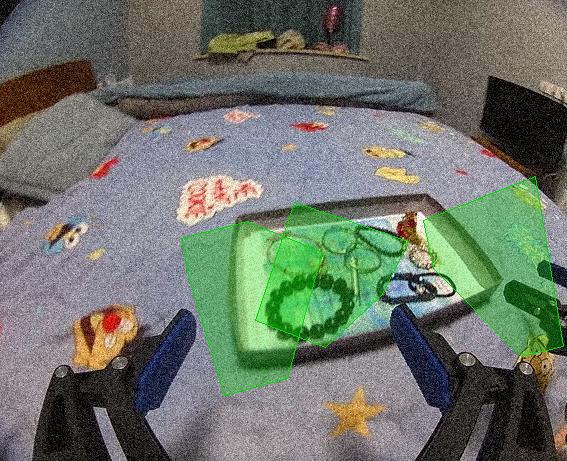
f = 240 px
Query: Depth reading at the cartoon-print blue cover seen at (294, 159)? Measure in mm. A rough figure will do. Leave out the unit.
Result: 529
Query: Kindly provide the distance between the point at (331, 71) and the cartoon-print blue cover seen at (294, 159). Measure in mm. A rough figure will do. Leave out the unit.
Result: 1960
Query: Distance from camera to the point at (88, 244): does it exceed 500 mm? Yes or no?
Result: No
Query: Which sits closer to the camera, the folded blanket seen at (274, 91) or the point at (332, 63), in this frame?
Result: folded blanket seen at (274, 91)
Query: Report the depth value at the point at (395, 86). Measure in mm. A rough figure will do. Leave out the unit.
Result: 1016
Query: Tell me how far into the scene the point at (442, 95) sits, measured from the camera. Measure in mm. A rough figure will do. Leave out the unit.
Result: 1651
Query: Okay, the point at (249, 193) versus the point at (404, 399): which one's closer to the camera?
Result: point at (404, 399)
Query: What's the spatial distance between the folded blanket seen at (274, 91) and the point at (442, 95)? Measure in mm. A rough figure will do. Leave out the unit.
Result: 1755
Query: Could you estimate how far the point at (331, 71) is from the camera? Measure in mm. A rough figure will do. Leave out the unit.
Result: 1904
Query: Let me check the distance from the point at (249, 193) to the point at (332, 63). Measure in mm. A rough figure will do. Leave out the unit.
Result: 2132
